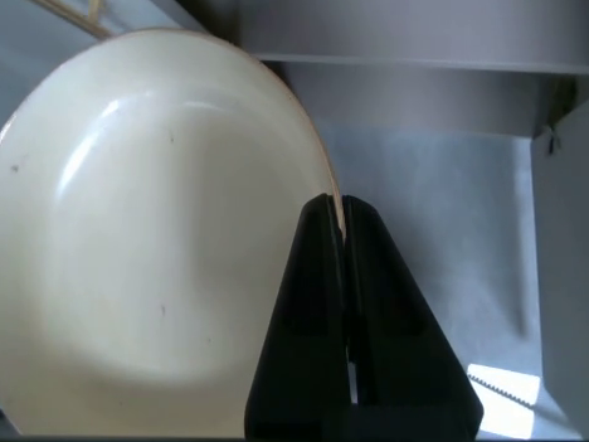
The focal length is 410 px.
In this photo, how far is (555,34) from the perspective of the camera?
0.397 metres

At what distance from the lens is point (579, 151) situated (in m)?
0.454

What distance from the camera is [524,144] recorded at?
72.3 centimetres

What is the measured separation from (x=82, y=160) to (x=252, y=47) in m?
0.374

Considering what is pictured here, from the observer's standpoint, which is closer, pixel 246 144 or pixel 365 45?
pixel 246 144

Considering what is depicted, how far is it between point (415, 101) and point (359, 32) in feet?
0.886

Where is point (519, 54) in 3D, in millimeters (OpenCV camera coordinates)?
(229, -170, 409)

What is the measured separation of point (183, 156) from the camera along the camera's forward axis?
0.568 feet

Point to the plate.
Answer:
[146,234]

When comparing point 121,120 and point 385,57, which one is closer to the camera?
point 121,120

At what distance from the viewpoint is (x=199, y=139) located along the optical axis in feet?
0.560

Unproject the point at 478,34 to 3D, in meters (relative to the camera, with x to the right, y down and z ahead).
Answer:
(0.194, -0.196, 0.423)

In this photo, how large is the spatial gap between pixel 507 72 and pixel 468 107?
7.9 cm

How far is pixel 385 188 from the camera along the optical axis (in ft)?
2.712

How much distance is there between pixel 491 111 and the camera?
0.662 m

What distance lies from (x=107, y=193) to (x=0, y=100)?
59.3 centimetres

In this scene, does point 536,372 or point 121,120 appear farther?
point 536,372

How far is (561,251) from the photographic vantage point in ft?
1.694
